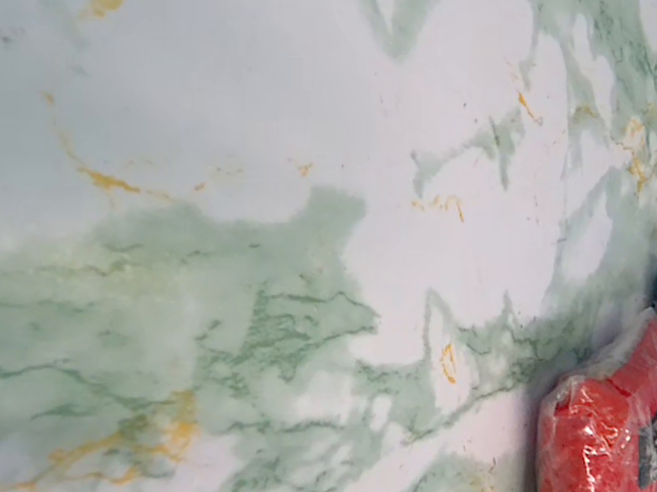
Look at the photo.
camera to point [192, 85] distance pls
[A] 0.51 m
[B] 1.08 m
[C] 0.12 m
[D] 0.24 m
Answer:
[C]
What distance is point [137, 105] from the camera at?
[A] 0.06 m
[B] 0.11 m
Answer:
[B]
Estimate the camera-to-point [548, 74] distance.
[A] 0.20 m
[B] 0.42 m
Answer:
[A]
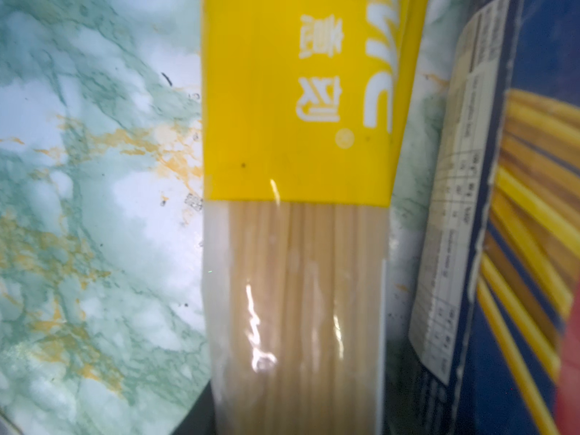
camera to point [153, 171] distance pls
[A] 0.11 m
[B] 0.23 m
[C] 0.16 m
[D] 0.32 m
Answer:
[A]
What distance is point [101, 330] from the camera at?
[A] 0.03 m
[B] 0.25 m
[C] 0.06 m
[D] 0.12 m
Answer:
[D]
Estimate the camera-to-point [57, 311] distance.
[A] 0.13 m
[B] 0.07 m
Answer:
[A]
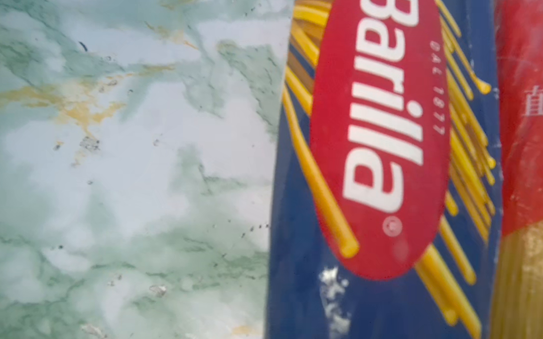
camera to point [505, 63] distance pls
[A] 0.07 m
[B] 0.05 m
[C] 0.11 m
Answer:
[C]
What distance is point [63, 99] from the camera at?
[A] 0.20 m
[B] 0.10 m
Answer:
[A]
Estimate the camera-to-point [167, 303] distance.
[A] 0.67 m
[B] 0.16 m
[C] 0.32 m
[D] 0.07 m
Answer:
[B]
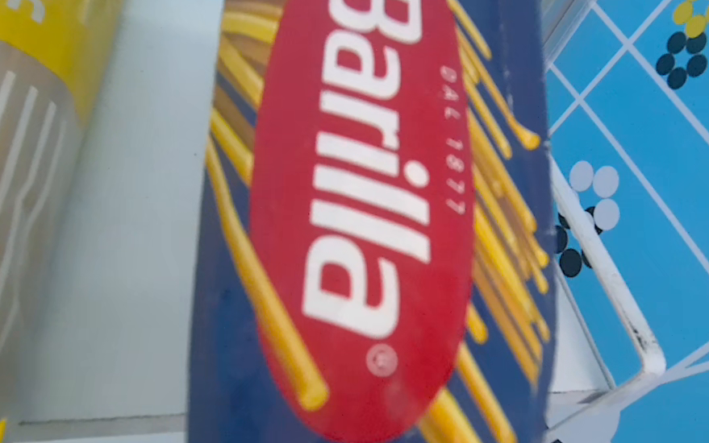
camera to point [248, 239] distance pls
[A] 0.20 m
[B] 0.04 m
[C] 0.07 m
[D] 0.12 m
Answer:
[C]
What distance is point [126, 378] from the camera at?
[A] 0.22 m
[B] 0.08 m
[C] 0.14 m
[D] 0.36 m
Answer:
[C]
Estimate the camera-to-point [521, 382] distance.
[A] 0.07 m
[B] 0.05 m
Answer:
[A]
